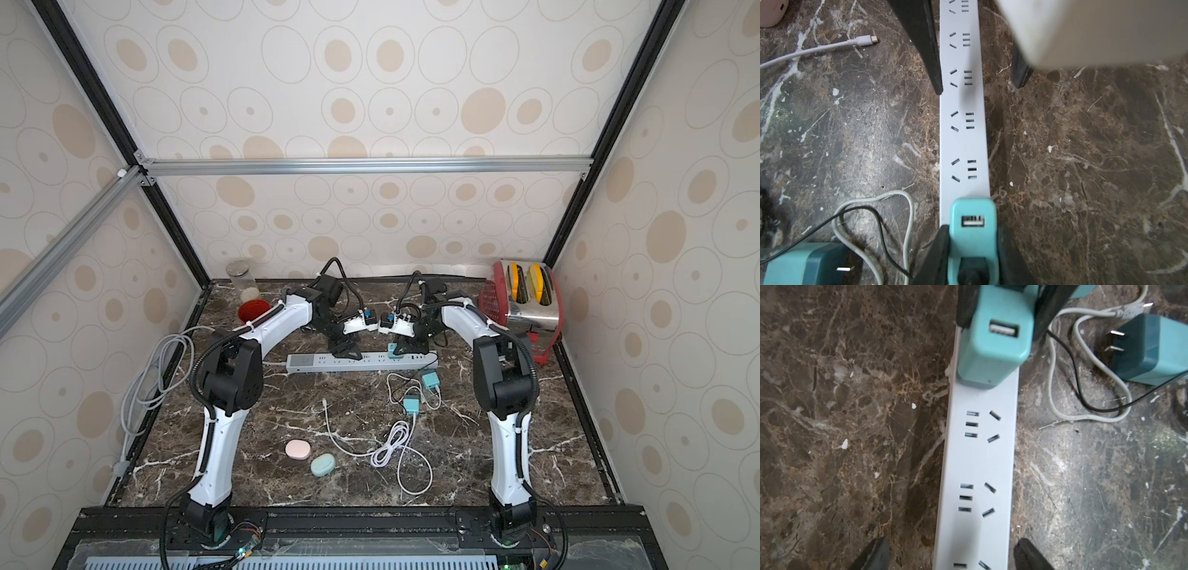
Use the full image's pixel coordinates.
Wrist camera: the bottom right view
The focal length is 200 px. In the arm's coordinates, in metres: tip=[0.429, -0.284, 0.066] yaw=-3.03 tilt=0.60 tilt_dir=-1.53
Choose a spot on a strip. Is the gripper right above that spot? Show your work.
Strip: pixel (976, 456)
Spot straight below the gripper: (948, 531)
Offset right in the image ≈ 0.017 m
Offset up in the image ≈ 0.040 m
Image right, in the arm's axes = (cos(yaw), sin(yaw)) = (cos(-3.03), sin(-3.03)) = (-0.994, -0.111)
Image up, in the arm's axes = (-sin(yaw), cos(yaw)) = (0.111, -0.994)
Move = offset right * image right + offset up * image up = 0.017 * (-0.994, -0.111) + 0.040 * (0.111, -0.994) = (-0.012, -0.042) m
Goal = tip + move = (0.429, -0.284) + (-0.012, -0.042) = (0.417, -0.326) m
Distance to move = sqrt((-0.012)^2 + (-0.042)^2) = 0.044 m
Lined up (within 0.02 m)? 0.044 >= 0.02, so no
